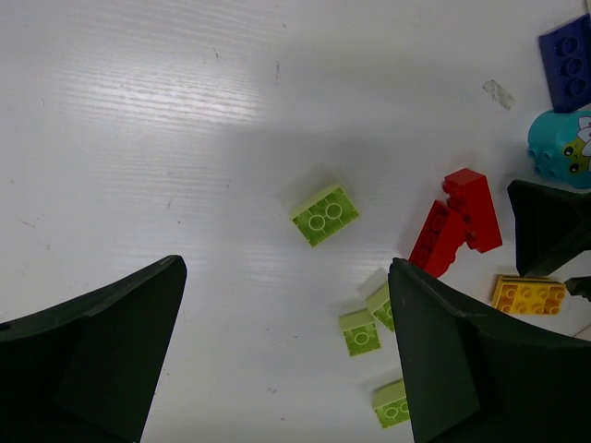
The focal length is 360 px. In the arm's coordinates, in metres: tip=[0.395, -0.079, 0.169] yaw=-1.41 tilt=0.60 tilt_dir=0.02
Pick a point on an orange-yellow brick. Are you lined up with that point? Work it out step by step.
Orange-yellow brick: pixel (540, 295)
Where the gripper would land if lowered vertically: (272, 191)
Gap right in the picture: about 0.241 m
Gap up in the picture: about -0.097 m
Picture right, in the arm's axes = (cos(yaw), sin(yaw)) = (cos(-1.41), sin(-1.41)) = (0.160, -0.987)
Picture up, in the arm's axes = (-sin(yaw), cos(yaw)) = (0.987, 0.160)
Move = gap right * picture right + gap up * picture up = 0.241 * (0.160, -0.987) + (-0.097) * (0.987, 0.160) = (-0.057, -0.253) m
Goal = tip + move = (0.395, -0.079) + (-0.057, -0.253) = (0.338, -0.332) m
Distance to move = sqrt((-0.057)^2 + (-0.253)^2) = 0.259 m
Lined up (within 0.02 m)? 0.259 >= 0.02, so no
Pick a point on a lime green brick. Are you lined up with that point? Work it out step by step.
Lime green brick: pixel (327, 211)
Where the gripper would land if lowered vertically: (272, 191)
Gap right in the picture: about 0.042 m
Gap up in the picture: about -0.014 m
Picture right, in the arm's axes = (cos(yaw), sin(yaw)) = (cos(-1.41), sin(-1.41)) = (0.160, -0.987)
Picture up, in the arm's axes = (-sin(yaw), cos(yaw)) = (0.987, 0.160)
Move = gap right * picture right + gap up * picture up = 0.042 * (0.160, -0.987) + (-0.014) * (0.987, 0.160) = (-0.007, -0.044) m
Goal = tip + move = (0.395, -0.079) + (-0.007, -0.044) = (0.388, -0.123) m
Distance to move = sqrt((-0.007)^2 + (-0.044)^2) = 0.045 m
Lined up (within 0.02 m)? 0.045 >= 0.02, so no
